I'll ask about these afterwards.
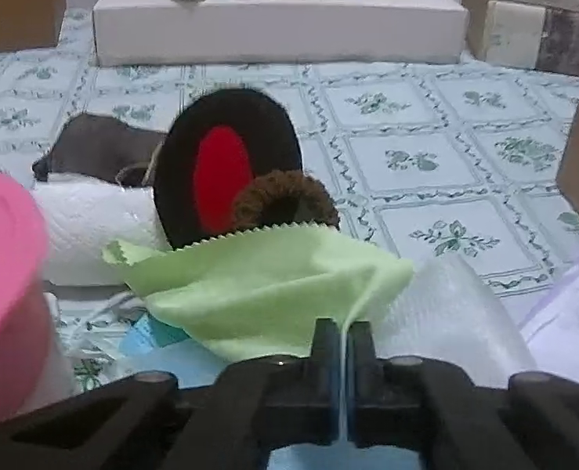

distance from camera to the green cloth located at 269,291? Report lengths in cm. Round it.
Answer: approximately 21 centimeters
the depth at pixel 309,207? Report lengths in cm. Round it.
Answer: approximately 25 centimeters
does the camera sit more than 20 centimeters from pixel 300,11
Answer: yes
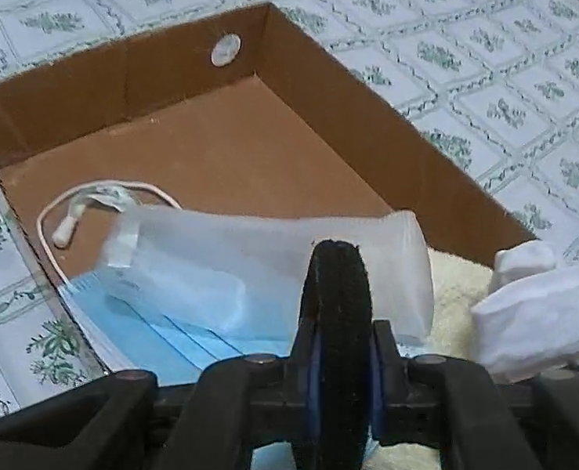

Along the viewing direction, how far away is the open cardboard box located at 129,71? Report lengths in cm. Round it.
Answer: approximately 33 centimeters
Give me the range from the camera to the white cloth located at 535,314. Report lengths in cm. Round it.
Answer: approximately 18 centimeters
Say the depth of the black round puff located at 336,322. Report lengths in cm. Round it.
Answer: approximately 13 centimeters
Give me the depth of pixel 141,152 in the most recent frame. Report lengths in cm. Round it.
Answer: approximately 35 centimeters
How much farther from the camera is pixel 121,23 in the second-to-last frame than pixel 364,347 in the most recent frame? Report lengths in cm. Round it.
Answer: 36 centimeters
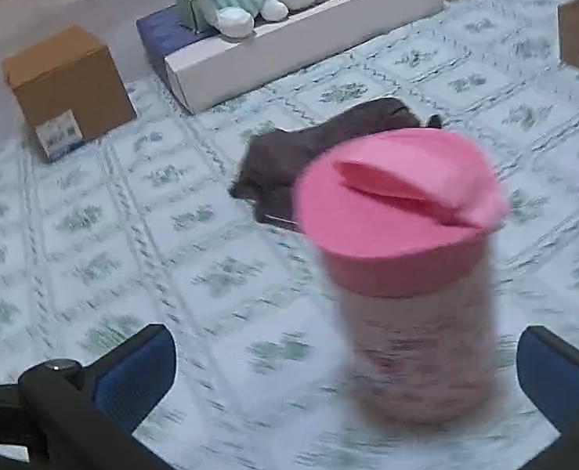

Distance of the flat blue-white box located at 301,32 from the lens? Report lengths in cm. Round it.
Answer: approximately 63 centimeters
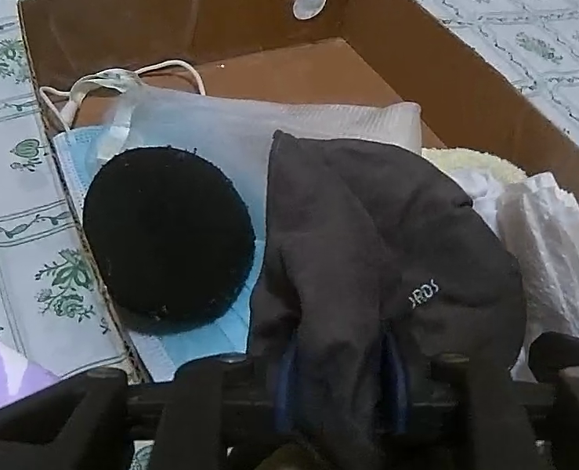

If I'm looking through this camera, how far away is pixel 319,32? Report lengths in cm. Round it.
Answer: approximately 36 centimeters
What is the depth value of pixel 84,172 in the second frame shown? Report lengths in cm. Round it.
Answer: approximately 33 centimeters
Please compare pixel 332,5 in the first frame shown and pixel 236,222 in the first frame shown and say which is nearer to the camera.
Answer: pixel 236,222 in the first frame shown
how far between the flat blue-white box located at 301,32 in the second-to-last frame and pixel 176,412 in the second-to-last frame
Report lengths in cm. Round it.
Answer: approximately 45 centimeters
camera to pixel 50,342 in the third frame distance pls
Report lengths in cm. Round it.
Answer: approximately 41 centimeters
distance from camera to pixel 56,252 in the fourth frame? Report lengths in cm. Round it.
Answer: approximately 24 centimeters
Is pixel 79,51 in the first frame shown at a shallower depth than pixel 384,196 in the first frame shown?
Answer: no
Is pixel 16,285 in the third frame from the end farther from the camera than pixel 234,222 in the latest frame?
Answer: yes
